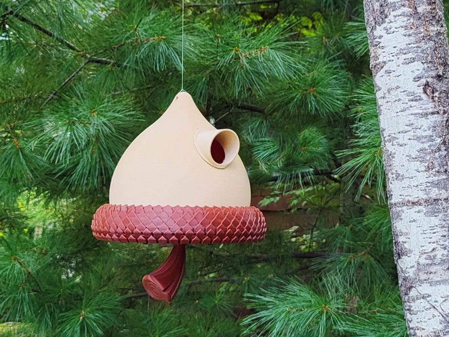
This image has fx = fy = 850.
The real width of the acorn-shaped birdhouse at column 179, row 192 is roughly 20.5 cm.
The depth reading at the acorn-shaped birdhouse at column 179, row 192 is 94.8 cm.
